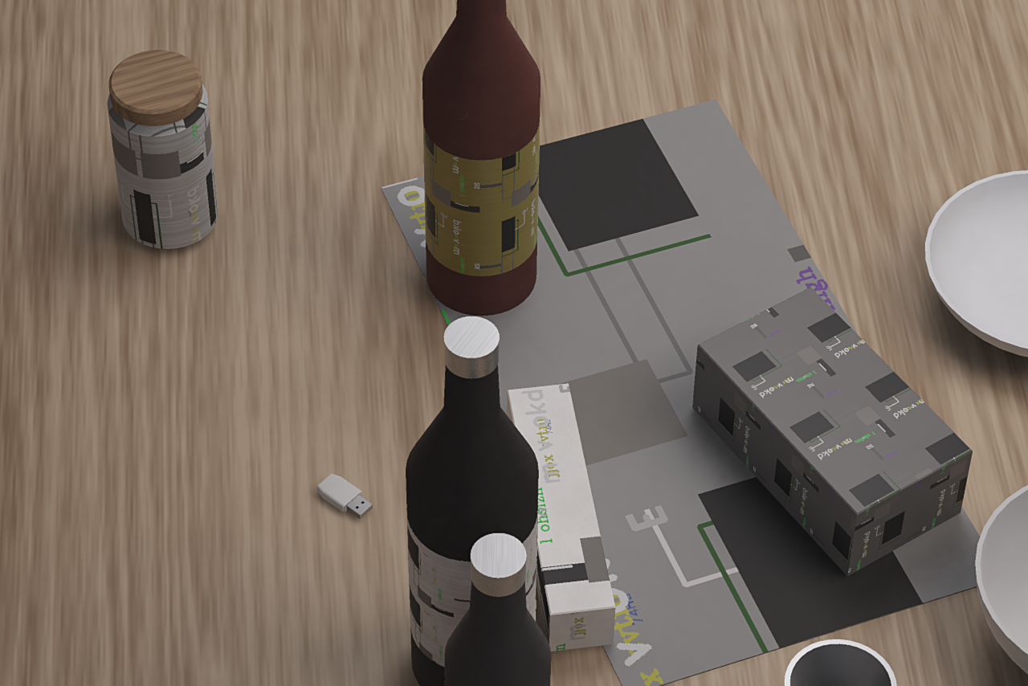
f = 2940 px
Operator: How long is the jar, measured along its longest visible side?
Robot: 0.14 metres
Operator: How long is the box seen at (830, 430), measured along its longest visible side?
Robot: 0.18 metres
Operator: Could you tell me the width of the jar?
Robot: 0.07 metres
